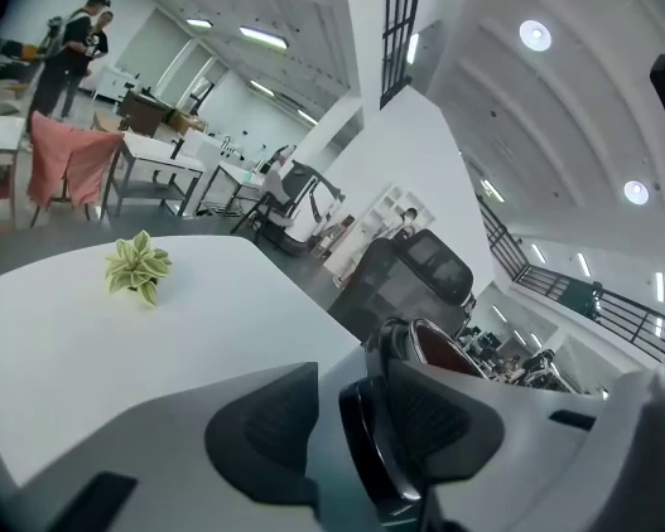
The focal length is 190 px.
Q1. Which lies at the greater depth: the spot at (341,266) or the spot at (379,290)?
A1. The spot at (341,266).

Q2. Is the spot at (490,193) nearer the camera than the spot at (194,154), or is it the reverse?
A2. The spot at (194,154).

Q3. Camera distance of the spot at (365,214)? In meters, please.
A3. 3.33 m.

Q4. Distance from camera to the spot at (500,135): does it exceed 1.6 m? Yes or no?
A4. Yes.

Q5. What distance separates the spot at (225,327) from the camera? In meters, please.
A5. 0.29 m.

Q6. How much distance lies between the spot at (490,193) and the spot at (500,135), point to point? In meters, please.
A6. 2.34 m.

